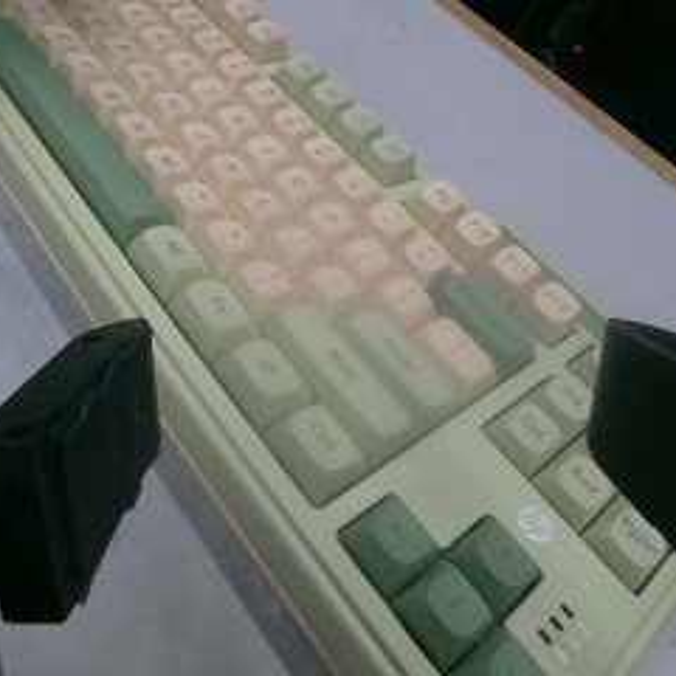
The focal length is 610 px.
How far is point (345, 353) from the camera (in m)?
0.171
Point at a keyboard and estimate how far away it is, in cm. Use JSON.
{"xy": [378, 336], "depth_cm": 17.8}
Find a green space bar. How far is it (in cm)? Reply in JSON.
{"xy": [114, 190], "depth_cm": 18.4}
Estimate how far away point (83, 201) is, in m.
0.186
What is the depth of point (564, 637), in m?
0.144
